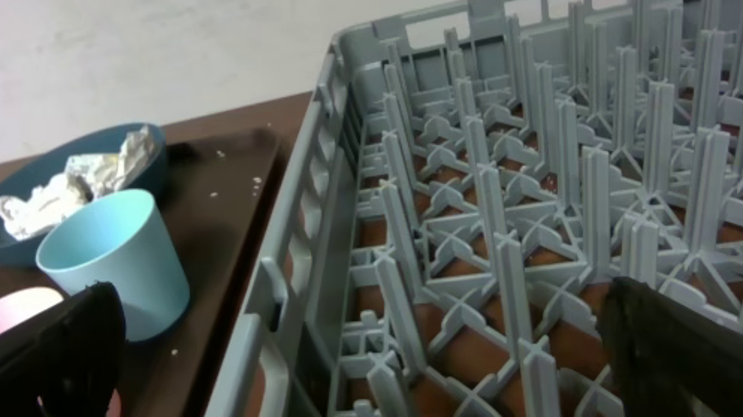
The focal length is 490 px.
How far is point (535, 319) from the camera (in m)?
0.266
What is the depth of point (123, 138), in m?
0.549
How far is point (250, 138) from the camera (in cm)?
54.4
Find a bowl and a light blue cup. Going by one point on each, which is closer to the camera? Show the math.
Bowl: at (23, 304), depth ≈ 27.0 cm
Light blue cup: at (115, 220), depth ≈ 34.3 cm
Compare the depths: 27.0 < 34.3
Answer: bowl
